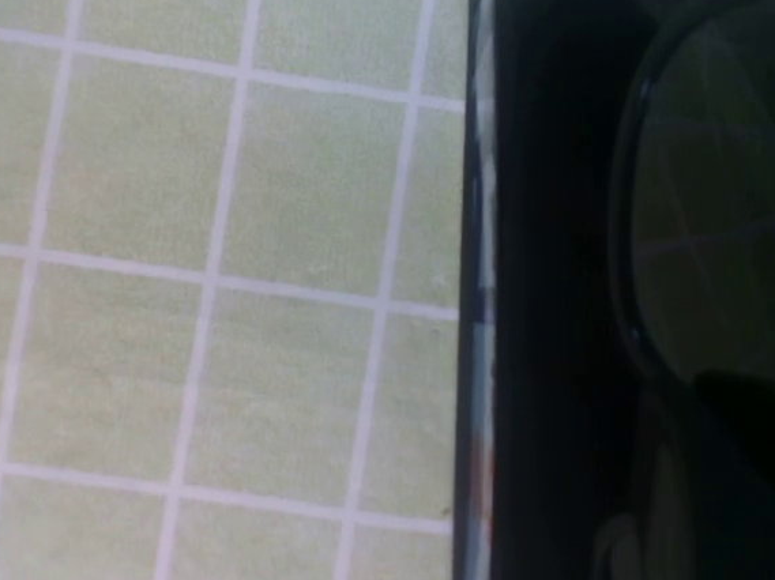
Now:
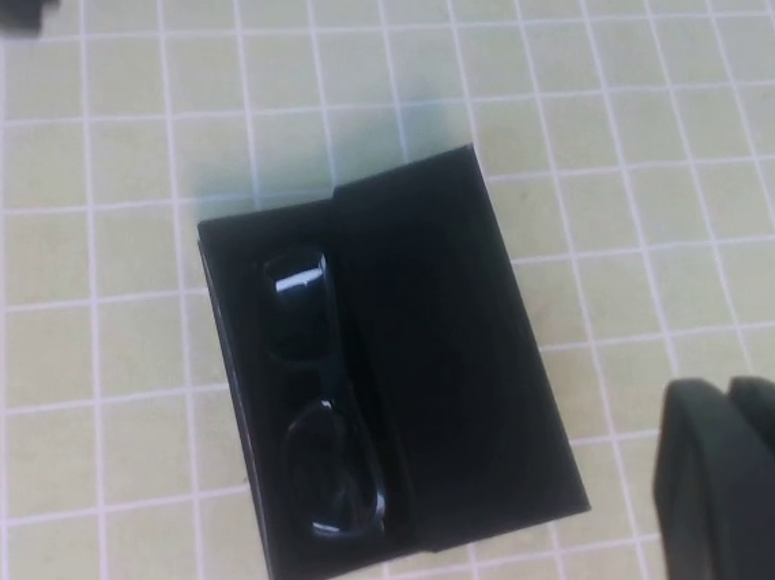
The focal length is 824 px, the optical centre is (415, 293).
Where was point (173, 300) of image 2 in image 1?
[387, 106]
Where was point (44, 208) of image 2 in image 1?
out of view
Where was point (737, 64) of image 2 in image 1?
out of view
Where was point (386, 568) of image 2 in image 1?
out of view
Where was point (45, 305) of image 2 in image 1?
[152, 56]
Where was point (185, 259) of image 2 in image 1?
[428, 28]
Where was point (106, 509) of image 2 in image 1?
[187, 474]
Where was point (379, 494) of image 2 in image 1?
out of view
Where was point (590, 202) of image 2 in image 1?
out of view
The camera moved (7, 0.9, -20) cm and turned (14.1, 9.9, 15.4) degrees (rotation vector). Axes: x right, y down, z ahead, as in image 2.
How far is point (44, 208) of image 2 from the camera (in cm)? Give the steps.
Match in image 1: out of view, so can't triangulate
Depth ≈ 40.4 cm
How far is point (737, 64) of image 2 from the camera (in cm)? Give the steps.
Match in image 1: out of view, so can't triangulate
Depth ≈ 51.4 cm
